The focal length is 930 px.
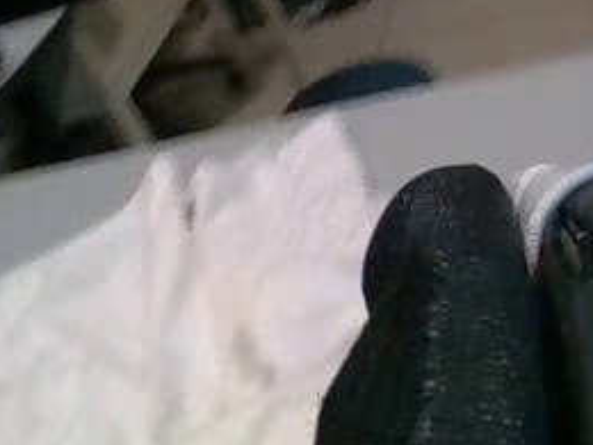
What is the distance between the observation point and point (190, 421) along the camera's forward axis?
0.436 meters

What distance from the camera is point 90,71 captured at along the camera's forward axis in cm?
100.0

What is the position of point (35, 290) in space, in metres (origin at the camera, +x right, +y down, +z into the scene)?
(-0.151, 0.040, 0.578)

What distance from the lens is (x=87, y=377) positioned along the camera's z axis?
19.60 inches

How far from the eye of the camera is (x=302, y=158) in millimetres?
574

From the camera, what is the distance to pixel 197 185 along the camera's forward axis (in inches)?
22.54

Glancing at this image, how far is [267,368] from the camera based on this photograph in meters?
0.432

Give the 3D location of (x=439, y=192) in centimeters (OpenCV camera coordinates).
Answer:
(1.3, -0.3, 8.5)

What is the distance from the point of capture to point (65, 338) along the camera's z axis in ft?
1.744

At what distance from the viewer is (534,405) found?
6.2 centimetres

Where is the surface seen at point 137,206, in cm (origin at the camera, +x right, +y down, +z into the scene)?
(-9.6, -1.0, 59.1)

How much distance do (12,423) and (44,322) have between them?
0.238 ft

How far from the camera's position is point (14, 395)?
50.9 centimetres
